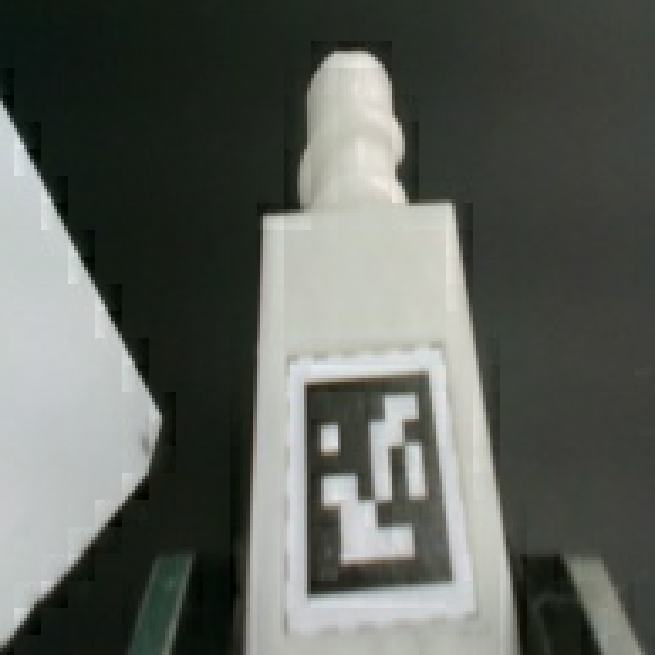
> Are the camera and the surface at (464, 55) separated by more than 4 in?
Yes.
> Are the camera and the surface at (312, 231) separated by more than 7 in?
No.
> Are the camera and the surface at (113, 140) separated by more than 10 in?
No.
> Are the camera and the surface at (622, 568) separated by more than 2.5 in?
Yes.
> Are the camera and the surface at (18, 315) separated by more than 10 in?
No.
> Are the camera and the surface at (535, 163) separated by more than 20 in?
No.
